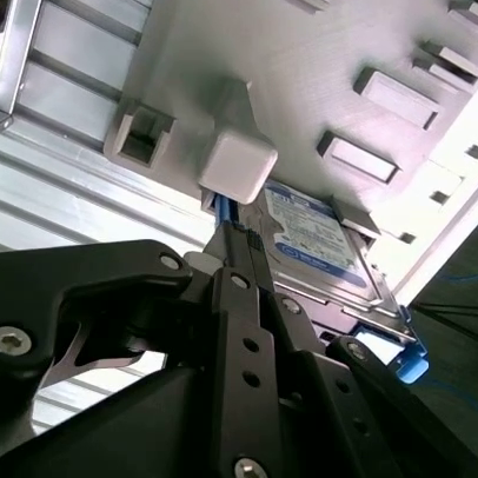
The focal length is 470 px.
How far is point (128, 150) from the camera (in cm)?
30.8
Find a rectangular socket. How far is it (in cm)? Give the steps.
Pixel: (379, 87)
Opposite edges: (360, 77), (434, 118)
Apparent span = sqrt((434 - 360)^2 + (118 - 77)^2) = 85 px
Actual span ≈ 5.9 cm
Depth = focal length * actual span / apparent span = 470 * 5.9 / 85 = 32.6 cm
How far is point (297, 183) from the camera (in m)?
0.35
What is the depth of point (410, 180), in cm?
34.5
